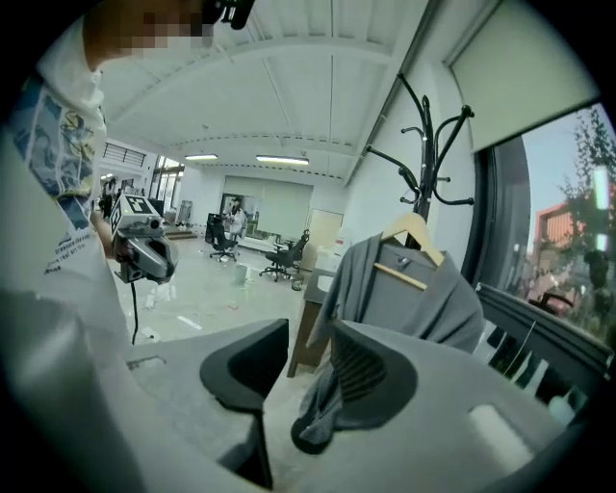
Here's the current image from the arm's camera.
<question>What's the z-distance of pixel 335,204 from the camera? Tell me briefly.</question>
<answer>Somewhere near 13.4 feet.</answer>
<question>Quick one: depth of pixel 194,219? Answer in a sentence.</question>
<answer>It's about 14.4 feet away.</answer>
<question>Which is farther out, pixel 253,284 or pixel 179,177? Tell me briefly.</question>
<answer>Pixel 179,177, by depth.</answer>
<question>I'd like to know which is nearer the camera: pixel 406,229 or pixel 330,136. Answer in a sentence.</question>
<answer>Pixel 406,229 is closer.</answer>
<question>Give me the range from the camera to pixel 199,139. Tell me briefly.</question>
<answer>Estimated at 8.5 feet.</answer>
